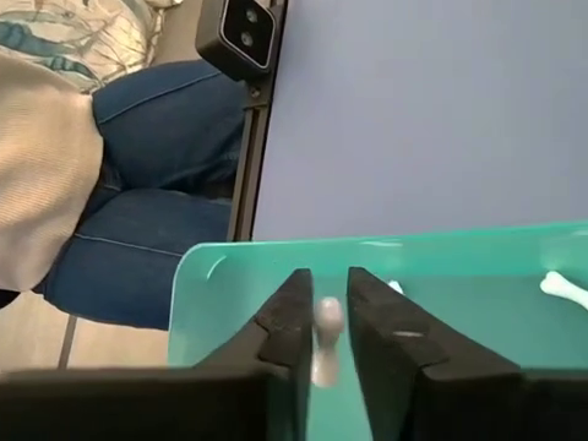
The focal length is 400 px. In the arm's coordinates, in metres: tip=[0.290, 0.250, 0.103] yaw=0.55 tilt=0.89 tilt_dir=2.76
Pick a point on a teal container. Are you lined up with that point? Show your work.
Teal container: pixel (441, 288)
Going straight down, the gripper lands at: (444, 314)
Offset right in the picture ≈ 0.000 m
Offset up in the picture ≈ 0.012 m
Picture right, in the arm's axes = (cos(yaw), sin(yaw)) = (cos(0.55), sin(0.55)) = (0.853, 0.523)
Picture up, in the arm's axes = (-sin(yaw), cos(yaw)) = (-0.523, 0.853)
Move = offset right × picture right + offset up × picture up = 0.000 × (0.853, 0.523) + 0.012 × (-0.523, 0.853) = (-0.006, 0.010) m
Target = tip + move = (0.290, 0.250) + (-0.006, 0.010) = (0.284, 0.260) m
Length of the move = √((-0.006)² + 0.010²) = 0.012 m
Lined up (within 0.02 m)? 0.012 < 0.02, so yes
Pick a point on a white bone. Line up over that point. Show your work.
White bone: pixel (577, 295)
Going straight down, the gripper lands at: (444, 314)
Offset right in the picture ≈ 0.053 m
Offset up in the picture ≈ 0.005 m
Picture right, in the arm's axes = (cos(yaw), sin(yaw)) = (cos(0.55), sin(0.55)) = (0.853, 0.523)
Picture up, in the arm's axes = (-sin(yaw), cos(yaw)) = (-0.523, 0.853)
Move = offset right × picture right + offset up × picture up = 0.053 × (0.853, 0.523) + 0.005 × (-0.523, 0.853) = (0.043, 0.032) m
Target = tip + move = (0.290, 0.250) + (0.043, 0.032) = (0.333, 0.282) m
Length of the move = √(0.043² + 0.032²) = 0.054 m
Lined up already (within 0.02 m)? 0.054 ≥ 0.02, so no
